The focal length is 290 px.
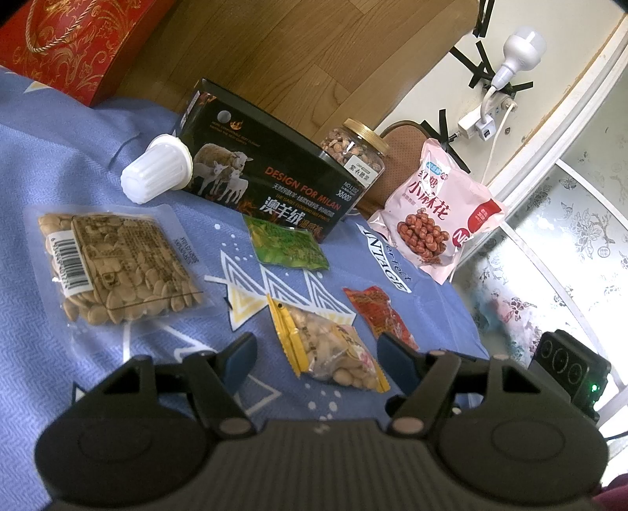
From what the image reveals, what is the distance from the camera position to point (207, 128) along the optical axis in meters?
0.197

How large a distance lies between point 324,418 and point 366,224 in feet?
1.428

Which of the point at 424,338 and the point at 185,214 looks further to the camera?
the point at 424,338

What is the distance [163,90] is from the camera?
1.046 feet

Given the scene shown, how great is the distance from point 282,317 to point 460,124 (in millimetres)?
567

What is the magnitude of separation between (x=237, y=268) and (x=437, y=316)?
0.319m

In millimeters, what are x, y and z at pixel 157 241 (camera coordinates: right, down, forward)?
(-96, -16, 151)

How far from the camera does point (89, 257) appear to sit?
10.4 centimetres

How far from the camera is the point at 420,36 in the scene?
365 mm

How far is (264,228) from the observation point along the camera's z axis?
26.5 cm

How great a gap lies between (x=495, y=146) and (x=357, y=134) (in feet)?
1.528

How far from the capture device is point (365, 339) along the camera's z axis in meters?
0.254

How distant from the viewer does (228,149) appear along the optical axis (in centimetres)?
21.8

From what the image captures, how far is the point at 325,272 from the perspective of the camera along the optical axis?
0.290 m

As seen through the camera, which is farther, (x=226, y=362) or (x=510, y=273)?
(x=510, y=273)

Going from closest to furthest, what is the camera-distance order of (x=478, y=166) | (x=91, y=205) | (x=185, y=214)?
(x=91, y=205) → (x=185, y=214) → (x=478, y=166)

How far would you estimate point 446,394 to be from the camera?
69 millimetres

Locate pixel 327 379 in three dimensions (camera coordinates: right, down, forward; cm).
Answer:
(0.4, 7.0, 17.7)

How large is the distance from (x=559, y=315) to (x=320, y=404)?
27.28 inches

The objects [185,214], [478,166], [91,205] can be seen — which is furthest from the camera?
[478,166]

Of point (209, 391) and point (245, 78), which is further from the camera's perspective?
point (245, 78)

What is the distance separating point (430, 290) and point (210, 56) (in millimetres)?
518

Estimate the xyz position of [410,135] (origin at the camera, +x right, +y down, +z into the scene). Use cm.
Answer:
(17.4, -26.1, 51.1)
